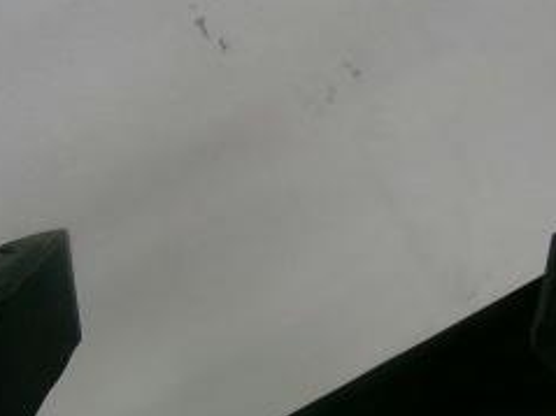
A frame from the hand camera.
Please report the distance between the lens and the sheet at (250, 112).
Approximately 0.197 m
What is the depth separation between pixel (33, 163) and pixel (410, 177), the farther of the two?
Approximately 0.029 m
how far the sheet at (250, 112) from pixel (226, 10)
Approximately 0.039 m
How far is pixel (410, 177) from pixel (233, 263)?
Approximately 0.082 m
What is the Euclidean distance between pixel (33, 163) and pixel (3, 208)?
Approximately 0.021 m
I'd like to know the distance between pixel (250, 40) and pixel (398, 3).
Approximately 0.060 m
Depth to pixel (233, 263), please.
Approximately 0.208 m
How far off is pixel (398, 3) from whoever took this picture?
Approximately 0.200 m
